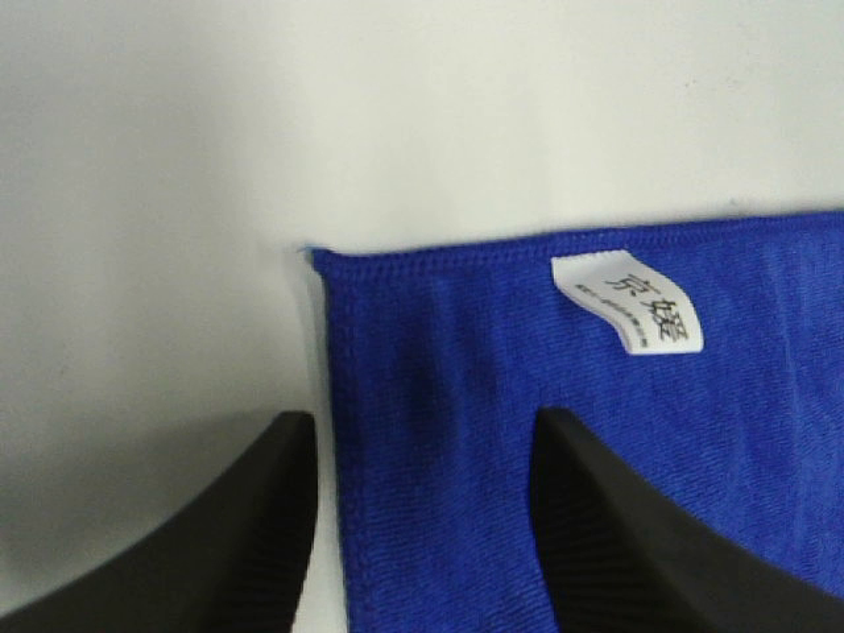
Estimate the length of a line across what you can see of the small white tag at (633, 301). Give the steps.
Real size ≈ 3.4 cm
Opposite edges: (583, 255), (688, 351)
Size in pixels = √((688 − 583)² + (351 − 255)²) = 142 px
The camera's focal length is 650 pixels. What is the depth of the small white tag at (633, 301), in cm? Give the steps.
Distance from the camera = focal length × real size ÷ size in pixels = 650 × 3.4 ÷ 142 = 15.6 cm
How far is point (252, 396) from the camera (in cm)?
12.4
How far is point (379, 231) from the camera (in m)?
0.137
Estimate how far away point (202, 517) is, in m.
0.081
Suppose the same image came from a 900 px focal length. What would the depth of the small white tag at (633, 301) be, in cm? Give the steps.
Distance from the camera = focal length × real size ÷ size in pixels = 900 × 3.4 ÷ 142 = 21.5 cm
